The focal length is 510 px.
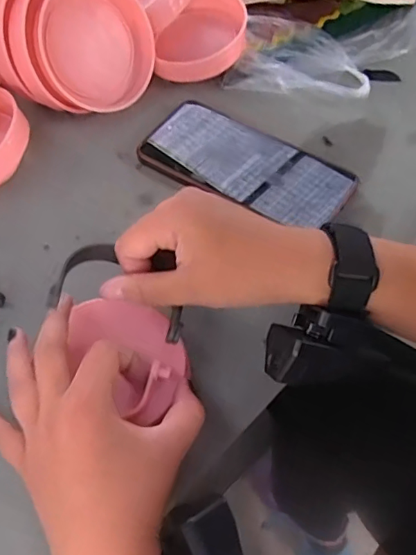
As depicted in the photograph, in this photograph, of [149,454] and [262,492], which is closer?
[149,454]

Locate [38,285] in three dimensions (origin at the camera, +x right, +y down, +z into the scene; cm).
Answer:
(-12.4, 0.7, 36.6)

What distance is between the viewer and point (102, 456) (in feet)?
0.776

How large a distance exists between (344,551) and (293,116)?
640mm

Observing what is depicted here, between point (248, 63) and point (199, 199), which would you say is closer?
point (199, 199)

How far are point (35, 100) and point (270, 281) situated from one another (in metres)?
0.274

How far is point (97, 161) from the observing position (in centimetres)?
42.9

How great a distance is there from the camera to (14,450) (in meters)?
0.272

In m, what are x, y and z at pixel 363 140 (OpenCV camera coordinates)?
(0.129, -0.112, 0.438)

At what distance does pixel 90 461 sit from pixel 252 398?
0.118 meters

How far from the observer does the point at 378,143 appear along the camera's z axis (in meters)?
0.438

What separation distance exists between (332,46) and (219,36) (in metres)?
0.102

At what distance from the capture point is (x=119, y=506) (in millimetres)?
228

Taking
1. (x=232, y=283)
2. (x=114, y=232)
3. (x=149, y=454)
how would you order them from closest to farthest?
(x=149, y=454), (x=232, y=283), (x=114, y=232)

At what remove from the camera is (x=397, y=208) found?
0.404 m

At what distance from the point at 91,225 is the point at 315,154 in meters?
0.188

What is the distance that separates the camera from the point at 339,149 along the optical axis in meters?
0.427

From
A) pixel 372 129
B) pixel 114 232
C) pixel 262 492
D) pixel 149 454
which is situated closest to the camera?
pixel 149 454

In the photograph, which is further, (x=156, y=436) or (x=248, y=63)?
(x=248, y=63)

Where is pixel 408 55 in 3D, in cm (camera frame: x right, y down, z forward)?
(18.5, -20.2, 49.6)

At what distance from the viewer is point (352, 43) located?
50.1 centimetres

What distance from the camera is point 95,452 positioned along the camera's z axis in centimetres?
23.7

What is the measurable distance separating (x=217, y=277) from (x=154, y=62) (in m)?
0.259
